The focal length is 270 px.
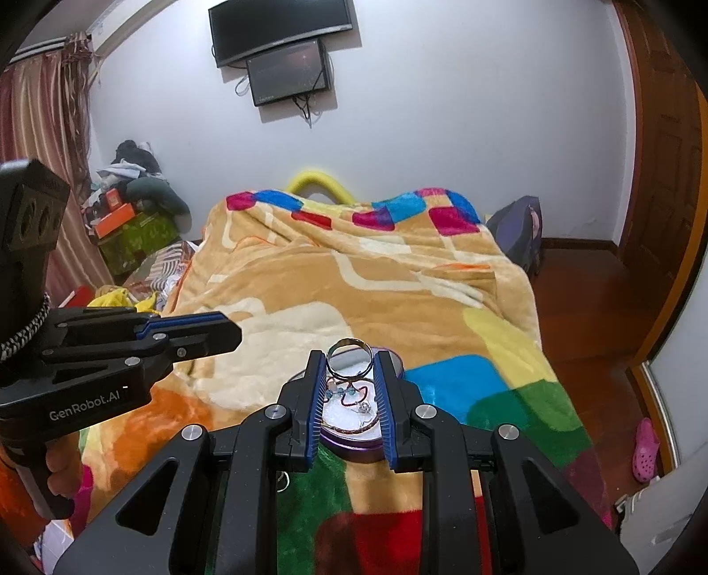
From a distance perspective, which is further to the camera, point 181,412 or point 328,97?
point 328,97

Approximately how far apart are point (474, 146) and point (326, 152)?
0.772 meters

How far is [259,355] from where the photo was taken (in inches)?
11.85

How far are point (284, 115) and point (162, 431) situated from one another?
1453 mm

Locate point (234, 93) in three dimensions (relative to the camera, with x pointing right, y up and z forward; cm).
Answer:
(-60.2, 108.4, 111.1)

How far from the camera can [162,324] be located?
12.5 cm

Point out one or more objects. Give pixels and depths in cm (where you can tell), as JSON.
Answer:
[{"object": "heart-shaped tin", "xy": [354, 436], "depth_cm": 17.9}, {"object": "ring", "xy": [348, 357]}]

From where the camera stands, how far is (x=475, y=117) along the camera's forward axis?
3.410 ft

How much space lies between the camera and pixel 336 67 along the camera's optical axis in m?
0.999

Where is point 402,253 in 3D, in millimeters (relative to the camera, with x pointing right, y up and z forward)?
(126, 86, 585)

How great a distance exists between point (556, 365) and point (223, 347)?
113.0 centimetres

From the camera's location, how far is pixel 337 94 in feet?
3.572

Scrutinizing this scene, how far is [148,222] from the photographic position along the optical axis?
4.500 feet

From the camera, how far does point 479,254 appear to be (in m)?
0.527

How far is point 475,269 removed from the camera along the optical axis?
0.436 m

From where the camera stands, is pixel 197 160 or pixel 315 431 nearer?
pixel 315 431

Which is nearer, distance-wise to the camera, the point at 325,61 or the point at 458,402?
the point at 458,402

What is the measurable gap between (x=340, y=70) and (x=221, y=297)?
1258 mm
